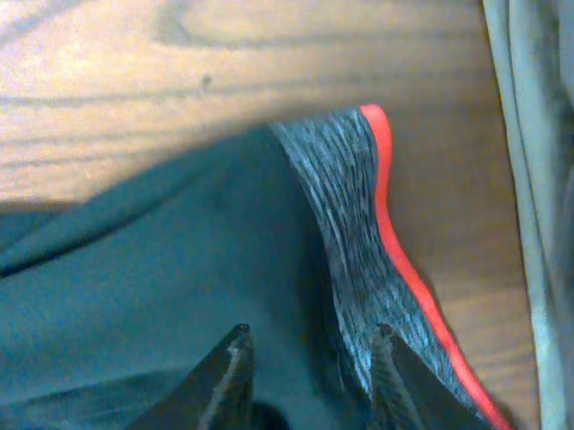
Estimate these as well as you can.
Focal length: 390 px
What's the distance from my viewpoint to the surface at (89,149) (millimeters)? roughly 196 mm
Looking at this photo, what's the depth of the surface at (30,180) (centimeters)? roughly 20.1 cm
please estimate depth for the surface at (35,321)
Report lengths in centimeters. roughly 17.6 cm
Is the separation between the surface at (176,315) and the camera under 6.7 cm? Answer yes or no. no
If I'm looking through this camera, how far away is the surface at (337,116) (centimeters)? roughly 16.7 cm
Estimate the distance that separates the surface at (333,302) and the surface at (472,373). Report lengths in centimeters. roughly 6.2 cm
